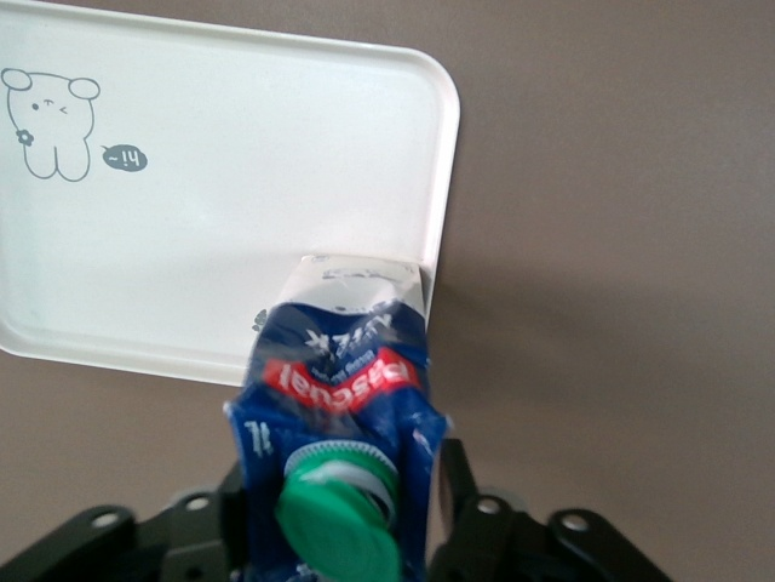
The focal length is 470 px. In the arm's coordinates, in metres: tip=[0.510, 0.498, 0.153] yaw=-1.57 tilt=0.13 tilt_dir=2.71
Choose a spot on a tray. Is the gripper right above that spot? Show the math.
Tray: at (182, 158)
Going straight down, the gripper lands at: (384, 328)
Offset right in the picture ≈ -0.123 m
Offset up in the picture ≈ 0.110 m
Picture right, in the arm's axes = (cos(yaw), sin(yaw)) = (cos(-1.57), sin(-1.57)) = (0.001, -1.000)
Picture up, in the arm's axes = (-sin(yaw), cos(yaw)) = (1.000, 0.001)
Move = offset right × picture right + offset up × picture up = -0.123 × (0.001, -1.000) + 0.110 × (1.000, 0.001) = (0.110, 0.123) m
Target = tip + move = (0.510, 0.498) + (0.110, 0.123) = (0.620, 0.621) m
Length of the move = √(0.110² + 0.123²) = 0.165 m
Lined up (within 0.02 m)? 0.165 ≥ 0.02, so no
